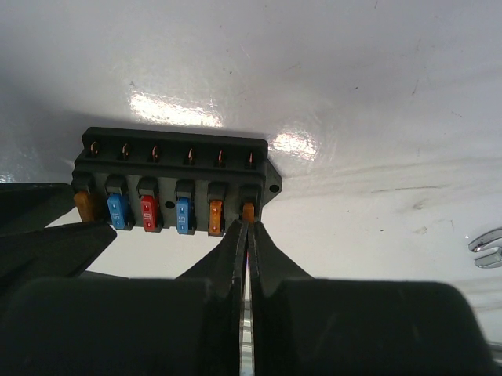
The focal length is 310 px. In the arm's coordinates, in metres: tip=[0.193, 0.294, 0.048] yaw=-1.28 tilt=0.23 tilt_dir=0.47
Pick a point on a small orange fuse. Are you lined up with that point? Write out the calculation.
Small orange fuse: at (216, 205)
Where the gripper would land: (243, 213)
Offset right in the picture ~ -0.012 m
Offset up in the picture ~ 0.009 m
Picture right, in the arm's axes = (cos(yaw), sin(yaw)) = (cos(-1.28), sin(-1.28)) = (0.287, -0.958)
Picture up, in the arm's axes = (-sin(yaw), cos(yaw)) = (0.958, 0.287)
Move = offset right * picture right + offset up * picture up = -0.012 * (0.287, -0.958) + 0.009 * (0.958, 0.287) = (0.005, 0.014) m
Target = tip + move = (0.193, 0.294) + (0.005, 0.014) = (0.198, 0.308) m
Distance to move = sqrt(0.005**2 + 0.014**2) = 0.015 m
Lined up (within 0.02 m)? 0.015 < 0.02, so yes
